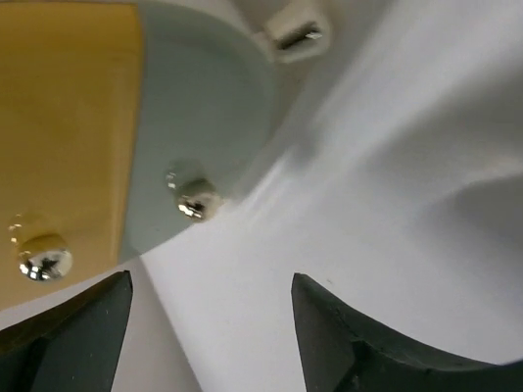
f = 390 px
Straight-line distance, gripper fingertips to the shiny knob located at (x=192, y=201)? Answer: Something like 2.2 inches.
